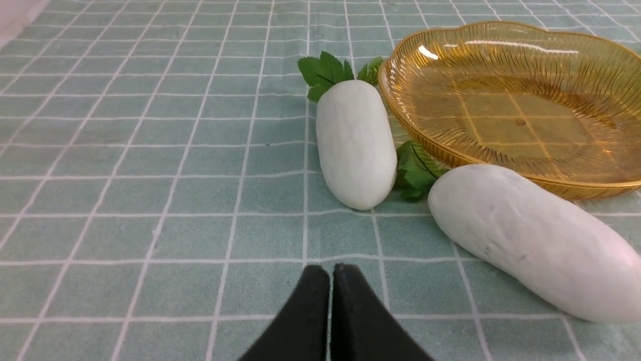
Q: Give me the depth of the radish seen at [356, 143]. (in mm) Format: JSON
A: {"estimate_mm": 286}
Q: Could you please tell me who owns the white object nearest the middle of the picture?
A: Sorry, I can't tell from the photo.
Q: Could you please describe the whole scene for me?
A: The photo looks down on a blue-green surface with a grid of pale lines. Two white, rounded objects that look like radishes with green leaves lie near a shiny amber-coloured tray on the right. The dark tips of a gripper can be seen at the bottom edge.
Q: How far apart are the radish seen at [356, 143] and pixel [67, 213] in real space, point to point in mm? Format: JSON
A: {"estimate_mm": 192}
Q: What is the range offset of pixel [164, 29] behind pixel [300, 167] in mm? Format: JSON
A: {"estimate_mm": 180}
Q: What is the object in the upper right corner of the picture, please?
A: It is a shiny, see-through amber tray or shallow bowl with a rounded rim.
Q: Please report the distance between the lens and pixel [67, 213]. (in mm) Format: JSON
A: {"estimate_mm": 295}
